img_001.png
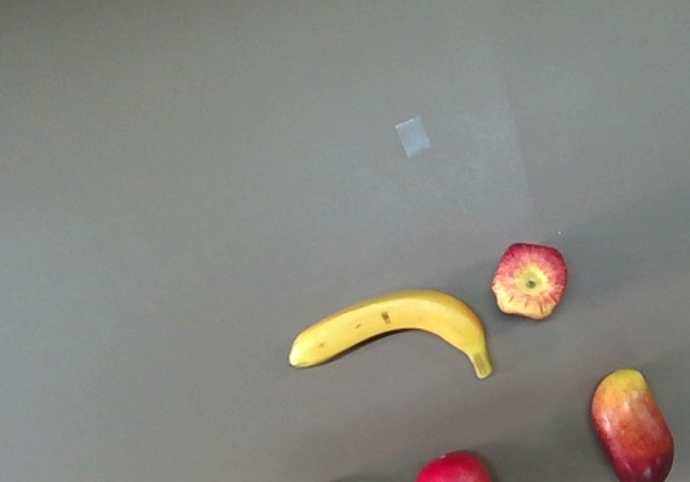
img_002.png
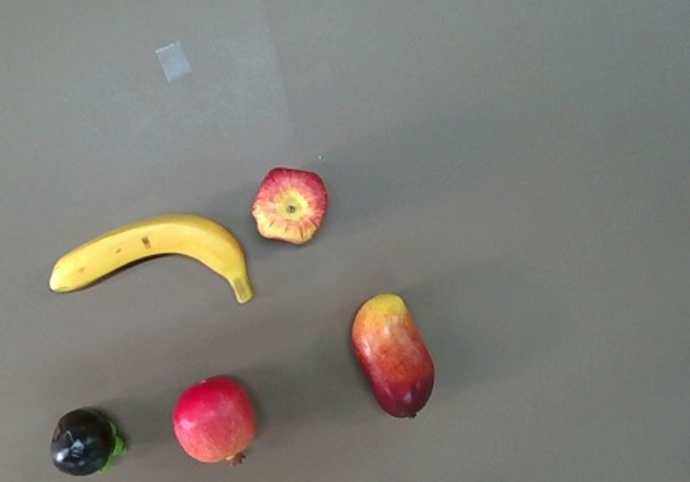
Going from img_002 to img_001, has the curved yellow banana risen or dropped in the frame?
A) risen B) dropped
B) dropped
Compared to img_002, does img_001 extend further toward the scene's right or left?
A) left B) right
A) left
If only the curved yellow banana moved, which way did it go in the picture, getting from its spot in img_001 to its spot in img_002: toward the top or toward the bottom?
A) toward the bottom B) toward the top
B) toward the top
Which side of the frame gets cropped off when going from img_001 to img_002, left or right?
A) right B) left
B) left
